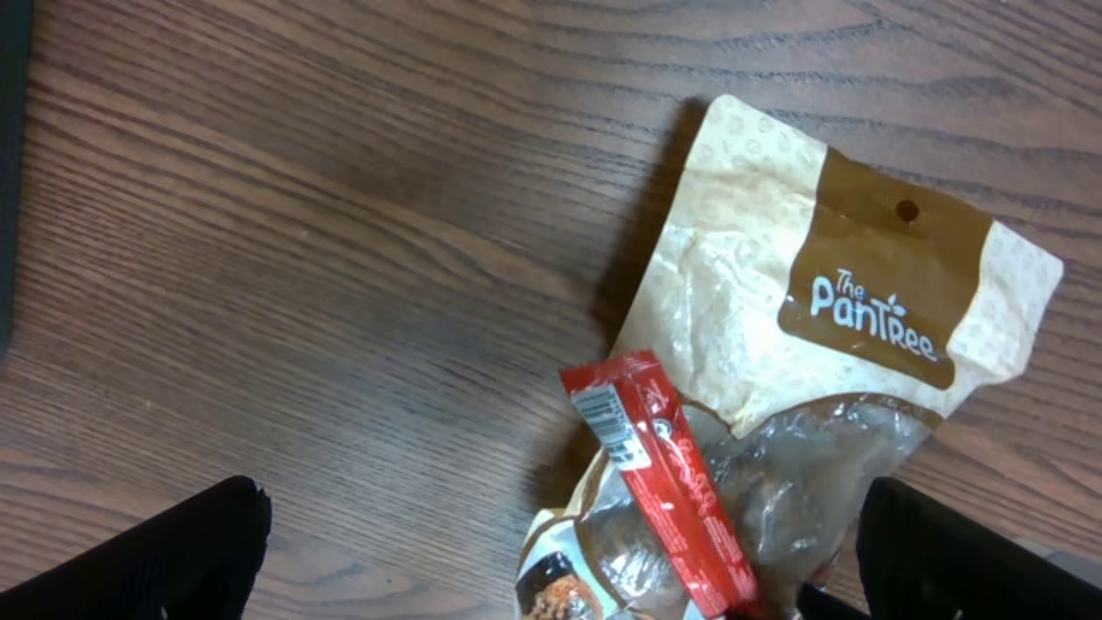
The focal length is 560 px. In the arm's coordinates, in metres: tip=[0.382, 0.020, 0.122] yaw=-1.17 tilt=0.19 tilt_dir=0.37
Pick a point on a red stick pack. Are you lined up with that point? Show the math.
Red stick pack: pixel (622, 393)
Going straight down, the gripper lands at: (549, 313)
Offset right in the image ≈ 0.023 m
Offset up in the image ≈ -0.014 m
Image right, in the arm's axes = (cos(yaw), sin(yaw)) = (cos(-1.17), sin(-1.17)) = (0.390, -0.921)
Image up, in the arm's axes = (-sin(yaw), cos(yaw)) = (0.921, 0.390)
Move = offset right · image right + offset up · image up = 0.023 · (0.390, -0.921) + (-0.014) · (0.921, 0.390) = (-0.004, -0.027) m
Goal = tip + move = (0.382, 0.020) + (-0.004, -0.027) = (0.378, -0.007) m
Length of the move = √((-0.004)² + (-0.027)²) = 0.027 m
Lined up (within 0.02 m)? 0.027 ≥ 0.02, so no
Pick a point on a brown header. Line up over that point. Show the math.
Brown header: pixel (885, 267)
Going straight down, the gripper lands at: (549, 313)
Offset right in the image ≈ 0.117 m
Offset up in the image ≈ 0.022 m
Image right, in the arm's axes = (cos(yaw), sin(yaw)) = (cos(-1.17), sin(-1.17)) = (0.390, -0.921)
Image up, in the arm's axes = (-sin(yaw), cos(yaw)) = (0.921, 0.390)
Move = offset right · image right + offset up · image up = 0.117 · (0.390, -0.921) + 0.022 · (0.921, 0.390) = (0.066, -0.099) m
Goal = tip + move = (0.382, 0.020) + (0.066, -0.099) = (0.448, -0.079) m
Length of the move = √(0.066² + (-0.099)²) = 0.119 m
Lined up to begin with (within 0.02 m)? 0.119 ≥ 0.02, so no
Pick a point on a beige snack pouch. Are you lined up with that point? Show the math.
Beige snack pouch: pixel (844, 295)
Going straight down, the gripper lands at: (549, 313)
Offset right in the image ≈ 0.101 m
Offset up in the image ≈ 0.014 m
Image right, in the arm's axes = (cos(yaw), sin(yaw)) = (cos(-1.17), sin(-1.17)) = (0.390, -0.921)
Image up, in the arm's axes = (-sin(yaw), cos(yaw)) = (0.921, 0.390)
Move = offset right · image right + offset up · image up = 0.101 · (0.390, -0.921) + 0.014 · (0.921, 0.390) = (0.052, -0.088) m
Goal = tip + move = (0.382, 0.020) + (0.052, -0.088) = (0.434, -0.068) m
Length of the move = √(0.052² + (-0.088)²) = 0.102 m
Lined up (within 0.02 m)? 0.102 ≥ 0.02, so no
